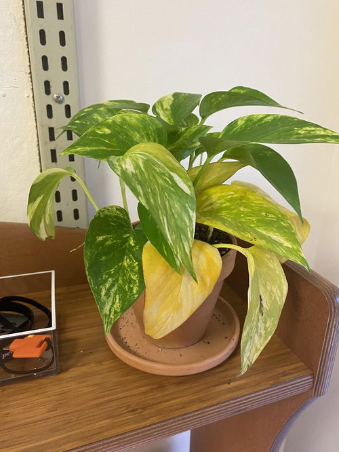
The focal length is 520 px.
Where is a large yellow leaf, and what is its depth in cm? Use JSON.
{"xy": [261, 301], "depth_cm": 45.7}
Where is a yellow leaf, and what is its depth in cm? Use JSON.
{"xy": [176, 288], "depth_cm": 46.4}
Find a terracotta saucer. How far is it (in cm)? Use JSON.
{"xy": [176, 358], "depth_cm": 54.8}
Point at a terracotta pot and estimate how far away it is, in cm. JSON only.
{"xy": [196, 317], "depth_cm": 53.5}
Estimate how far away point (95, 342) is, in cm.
59.1
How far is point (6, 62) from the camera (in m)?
0.627
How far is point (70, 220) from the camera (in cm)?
71.3
